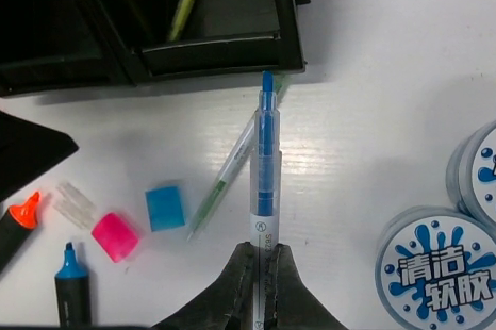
1. Width across the blue square at column 163, row 200, please. Tell me briefly.
Roughly 2.7cm.
2. What's the length of the vector from the blue square at column 163, row 200 to the orange cap at column 23, row 215? Tell me briefly.
My estimate is 12.5cm.
3. Depth reading at the orange cap at column 23, row 215? Tell me briefly.
Estimated at 33.5cm.
